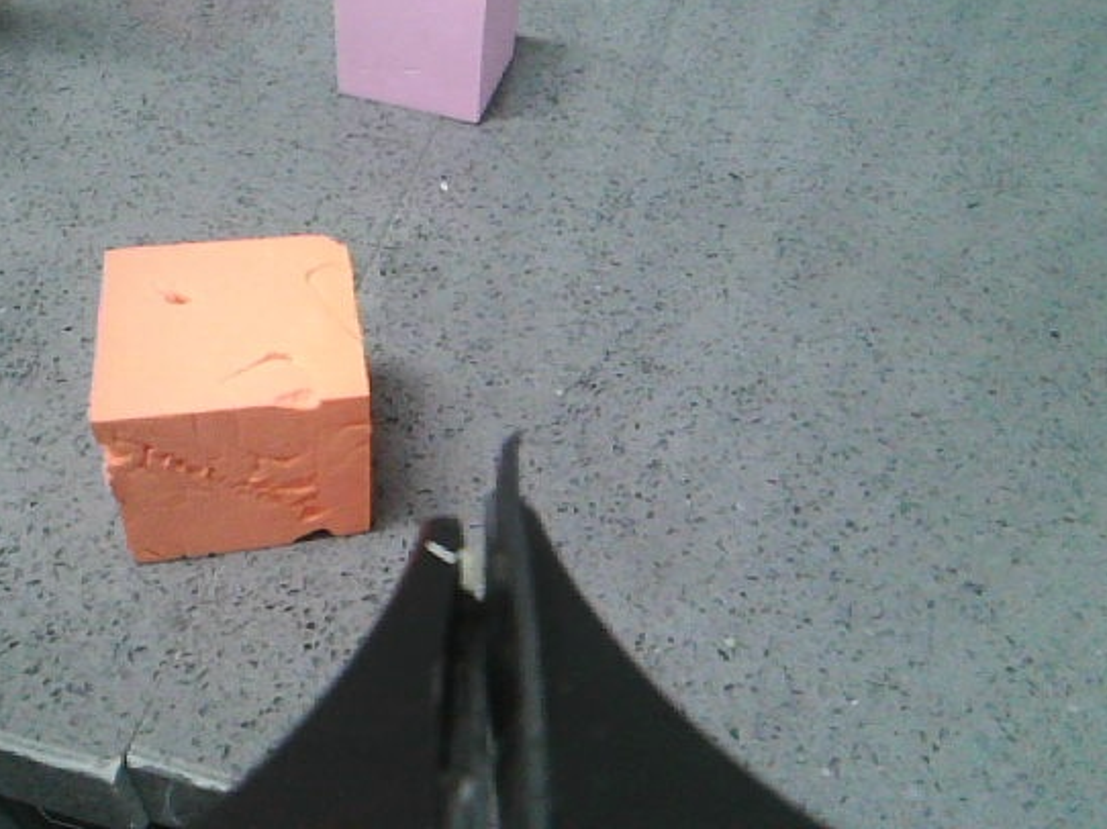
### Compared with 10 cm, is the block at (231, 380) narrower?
yes

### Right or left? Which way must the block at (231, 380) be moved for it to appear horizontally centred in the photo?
right

